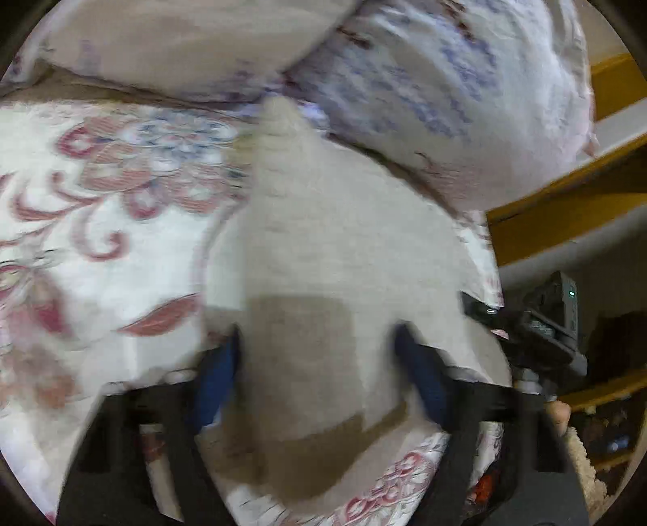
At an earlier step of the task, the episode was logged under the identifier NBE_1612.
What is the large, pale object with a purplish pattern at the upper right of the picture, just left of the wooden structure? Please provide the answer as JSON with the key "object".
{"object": "pillow"}
Determine whether the spot at pixel (201,394) is positioned at a distance of less than 0.11 m from the camera.
Yes.
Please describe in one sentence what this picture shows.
A black gripper with blue fingertips is positioned around a beige, cushion-like fabric item lying on white floral bedding, with pillows behind it and a second black device and wooden shelving at the right.
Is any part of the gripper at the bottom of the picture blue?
Yes, the fingertips are.
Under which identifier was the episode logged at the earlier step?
NBE_1612
